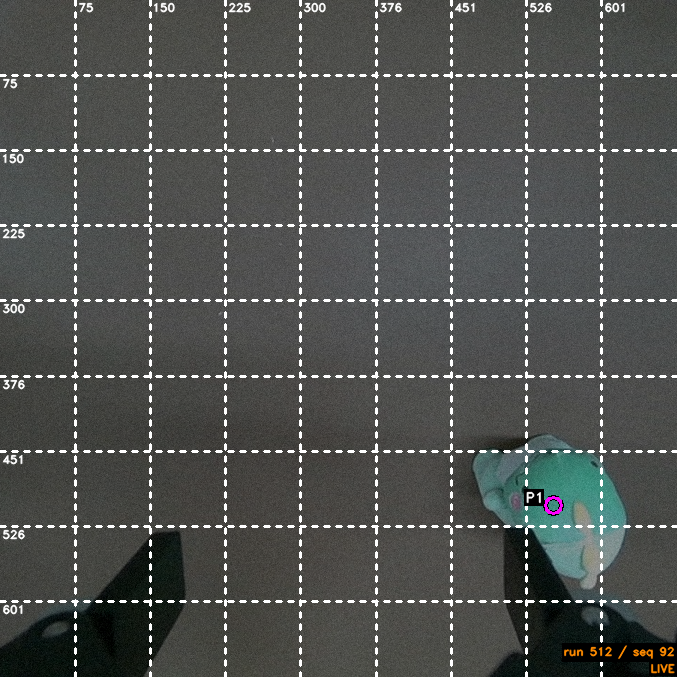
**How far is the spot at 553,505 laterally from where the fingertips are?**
16.3 cm to the right

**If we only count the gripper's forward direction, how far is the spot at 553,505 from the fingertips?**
29.1 cm

